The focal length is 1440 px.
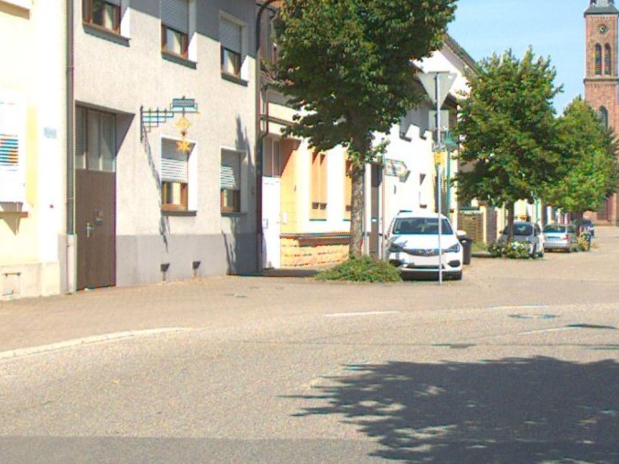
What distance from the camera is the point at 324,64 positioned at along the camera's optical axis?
3055 cm

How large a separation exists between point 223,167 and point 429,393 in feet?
71.7

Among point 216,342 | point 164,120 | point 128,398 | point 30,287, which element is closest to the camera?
point 128,398

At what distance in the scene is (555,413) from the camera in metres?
11.1

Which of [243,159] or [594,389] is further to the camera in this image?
[243,159]

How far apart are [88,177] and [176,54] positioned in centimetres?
585

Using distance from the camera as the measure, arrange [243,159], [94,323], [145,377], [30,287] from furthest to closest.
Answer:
[243,159] → [30,287] → [94,323] → [145,377]

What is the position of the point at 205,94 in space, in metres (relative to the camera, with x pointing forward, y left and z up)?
(32.07, 2.29, 2.90)

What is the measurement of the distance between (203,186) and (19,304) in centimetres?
1004

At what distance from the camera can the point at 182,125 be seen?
28067 millimetres

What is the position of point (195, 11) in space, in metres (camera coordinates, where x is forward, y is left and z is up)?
(31.57, 2.46, 4.56)

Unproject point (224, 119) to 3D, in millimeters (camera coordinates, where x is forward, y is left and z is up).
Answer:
(33535, 1935, 2475)

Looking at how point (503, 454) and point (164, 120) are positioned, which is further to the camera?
point (164, 120)

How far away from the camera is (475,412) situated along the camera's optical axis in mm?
11272

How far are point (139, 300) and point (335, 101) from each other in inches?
369

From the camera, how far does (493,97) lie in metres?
61.1

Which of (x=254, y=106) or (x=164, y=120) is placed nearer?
(x=164, y=120)

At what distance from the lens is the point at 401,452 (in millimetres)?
9563

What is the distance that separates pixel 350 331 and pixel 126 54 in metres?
10.8

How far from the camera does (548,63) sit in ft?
203

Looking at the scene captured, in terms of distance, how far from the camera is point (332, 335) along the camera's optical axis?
1776 cm

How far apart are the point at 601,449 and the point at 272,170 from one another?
98.8 ft

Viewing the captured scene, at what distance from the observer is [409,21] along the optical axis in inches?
1183
